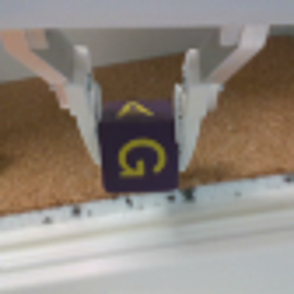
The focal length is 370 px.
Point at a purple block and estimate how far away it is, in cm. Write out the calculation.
Pixel: (138, 152)
Edges: (103, 147), (176, 147)
Apparent size = 176 - 103 = 73 px
Real size ≈ 3.7 cm
Depth = focal length × real size / apparent size = 370 × 3.7 / 73 = 18.8 cm
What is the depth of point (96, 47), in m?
0.481
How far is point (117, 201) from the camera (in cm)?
21.6
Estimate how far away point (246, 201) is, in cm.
20.9
